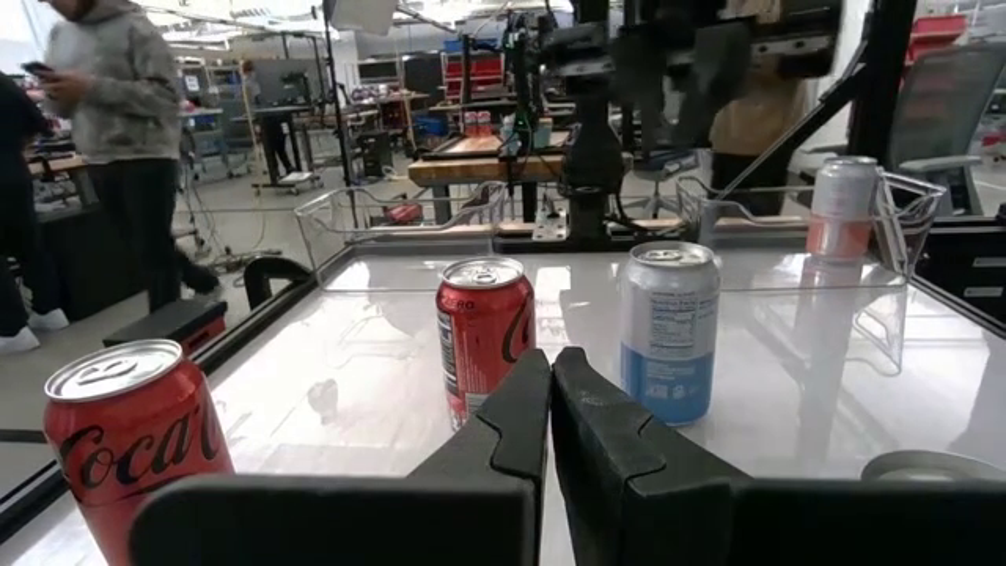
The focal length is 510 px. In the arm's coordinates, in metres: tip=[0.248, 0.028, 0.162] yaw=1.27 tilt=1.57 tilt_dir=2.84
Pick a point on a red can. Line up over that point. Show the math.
Red can: at (134, 434)
Spot straight below the gripper: below the image
Offset right in the image ≈ -0.185 m
Offset up in the image ≈ 0.094 m
Image right, in the arm's axes = (cos(yaw), sin(yaw)) = (cos(1.27), sin(1.27)) = (0.296, 0.955)
Image up, in the arm's axes = (-sin(yaw), cos(yaw)) = (-0.955, 0.296)
Move = offset right × image right + offset up × image up = -0.185 × (0.296, 0.955) + 0.094 × (-0.955, 0.296) = (-0.145, -0.149) m
Target = tip + move = (0.248, 0.028) + (-0.145, -0.149) = (0.103, -0.121) m
Length of the move = √((-0.145)² + (-0.149)²) = 0.208 m
Already lined up (within 0.02 m)? 0.208 ≥ 0.02, so no
